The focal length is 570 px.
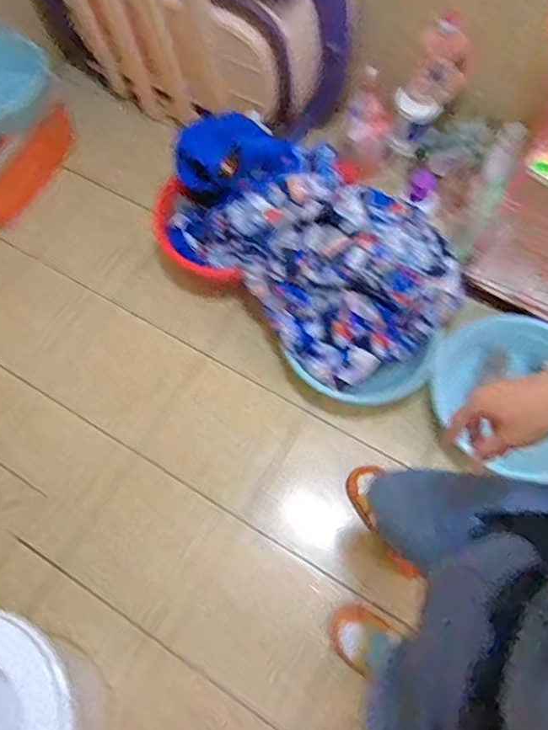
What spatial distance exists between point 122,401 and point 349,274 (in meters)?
0.686

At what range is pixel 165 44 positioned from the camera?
1.487 m

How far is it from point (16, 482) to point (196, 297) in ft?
2.225

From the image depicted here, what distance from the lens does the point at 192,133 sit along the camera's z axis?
1.423 m

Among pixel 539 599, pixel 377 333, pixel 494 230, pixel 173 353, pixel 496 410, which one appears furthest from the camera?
pixel 173 353

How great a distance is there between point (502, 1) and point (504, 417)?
3.852ft

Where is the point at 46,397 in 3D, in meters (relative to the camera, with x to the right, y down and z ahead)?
(-0.617, 0.087, 1.530)

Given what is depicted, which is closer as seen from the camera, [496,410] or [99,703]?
[496,410]

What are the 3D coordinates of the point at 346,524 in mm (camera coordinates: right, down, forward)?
(171, 381, 1398)

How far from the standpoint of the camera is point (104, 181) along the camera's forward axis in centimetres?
172.5

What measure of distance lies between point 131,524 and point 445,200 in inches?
47.11

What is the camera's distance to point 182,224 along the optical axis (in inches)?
58.27

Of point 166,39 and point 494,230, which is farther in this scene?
point 166,39

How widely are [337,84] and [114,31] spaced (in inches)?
26.49

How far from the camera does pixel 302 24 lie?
129.9 centimetres

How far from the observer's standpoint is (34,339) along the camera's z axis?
157.2 cm

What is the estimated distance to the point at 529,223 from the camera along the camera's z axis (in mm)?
1168

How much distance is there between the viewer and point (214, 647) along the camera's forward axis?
1331mm

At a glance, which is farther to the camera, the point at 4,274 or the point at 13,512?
the point at 4,274

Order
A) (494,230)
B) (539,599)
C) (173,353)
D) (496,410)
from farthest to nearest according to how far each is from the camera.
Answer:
(173,353), (494,230), (496,410), (539,599)

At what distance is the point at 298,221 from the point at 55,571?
1019 mm

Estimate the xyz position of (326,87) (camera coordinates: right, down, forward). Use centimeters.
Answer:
(14.4, -76.0, 150.5)

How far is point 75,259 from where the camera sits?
5.530 feet
